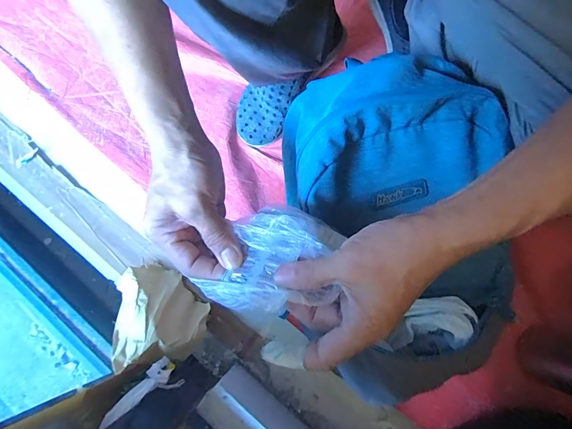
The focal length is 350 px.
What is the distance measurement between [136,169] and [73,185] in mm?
113

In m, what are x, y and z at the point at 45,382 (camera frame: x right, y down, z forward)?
(-0.442, 0.308, 0.643)

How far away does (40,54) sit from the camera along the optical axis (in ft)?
2.209

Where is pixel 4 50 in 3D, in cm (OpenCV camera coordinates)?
(-54.4, -31.6, 67.5)

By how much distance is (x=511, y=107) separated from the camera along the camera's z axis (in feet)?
1.268

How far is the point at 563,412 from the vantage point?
49.4 cm

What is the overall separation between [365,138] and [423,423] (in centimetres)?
45.7

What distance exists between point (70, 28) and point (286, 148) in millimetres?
538

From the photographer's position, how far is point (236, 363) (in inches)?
21.58

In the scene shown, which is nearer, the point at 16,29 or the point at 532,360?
the point at 532,360

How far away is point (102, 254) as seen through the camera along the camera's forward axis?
24.10 inches

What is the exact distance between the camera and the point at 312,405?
0.554 m

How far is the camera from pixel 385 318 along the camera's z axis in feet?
0.844

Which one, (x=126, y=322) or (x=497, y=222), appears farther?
(x=126, y=322)

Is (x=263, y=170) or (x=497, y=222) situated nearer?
(x=497, y=222)

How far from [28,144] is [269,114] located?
17.87 inches

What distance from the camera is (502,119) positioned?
394mm

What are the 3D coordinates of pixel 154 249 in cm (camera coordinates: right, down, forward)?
(-22.9, 6.0, 60.9)

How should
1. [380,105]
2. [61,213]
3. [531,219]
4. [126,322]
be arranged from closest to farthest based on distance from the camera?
[531,219] < [380,105] < [126,322] < [61,213]

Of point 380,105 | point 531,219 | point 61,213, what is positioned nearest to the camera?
point 531,219

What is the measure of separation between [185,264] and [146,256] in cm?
32.1

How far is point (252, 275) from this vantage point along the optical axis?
30.8 centimetres

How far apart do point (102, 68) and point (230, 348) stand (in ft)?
1.889
